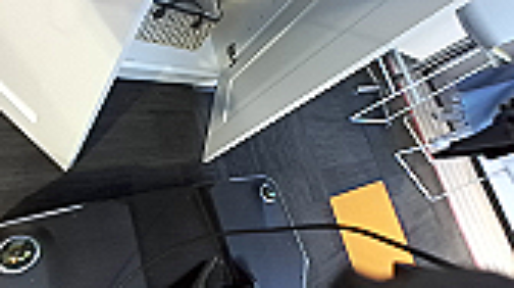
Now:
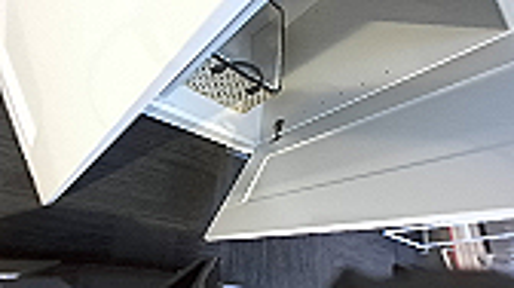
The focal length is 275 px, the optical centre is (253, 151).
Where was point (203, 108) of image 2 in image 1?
[160, 56]
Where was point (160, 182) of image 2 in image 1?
[149, 130]
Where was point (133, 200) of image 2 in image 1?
[133, 151]
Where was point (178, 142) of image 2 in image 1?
[150, 93]
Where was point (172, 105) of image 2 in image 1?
[133, 61]
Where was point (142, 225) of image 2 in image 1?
[149, 167]
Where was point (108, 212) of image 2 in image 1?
[118, 165]
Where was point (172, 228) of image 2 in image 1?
[174, 163]
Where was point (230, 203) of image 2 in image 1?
[214, 128]
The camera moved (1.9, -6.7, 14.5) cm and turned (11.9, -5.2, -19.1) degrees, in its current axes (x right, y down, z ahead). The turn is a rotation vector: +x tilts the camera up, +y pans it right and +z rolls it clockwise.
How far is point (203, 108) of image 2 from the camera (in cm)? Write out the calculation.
In image 1: (160, 56)
Lens distortion: small
Without the rotation = (160, 56) rotated by (-11.9, 5.2, 19.1) degrees = (215, 98)
Parallax in x = 215 - 203 = 12 px
Pixels from centre = 215 - 253 = -38 px
Depth = (focal length * move right - pixels from centre * move ahead) / parallax = (275 * 1.9 - (-38) * 14.5) / 12 = (522.5 - (-551)) / 12 = 1073.5 / 12 = 89.5 cm
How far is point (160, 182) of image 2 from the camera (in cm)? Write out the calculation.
In image 1: (149, 130)
Lens distortion: small
Without the rotation = (149, 130) rotated by (-11.9, 5.2, 19.1) degrees = (180, 158)
Parallax in y = 158 - 182 = -24 px
Pixels from centre = 158 - 151 = 7 px
Depth = (focal length * move down - pixels from centre * move ahead) / parallax = (275 * (-6.7) - 7 * 14.5) / (-24) = (-1842.5 - 101.5) / (-24) = -1944 / (-24) = 81.0 cm
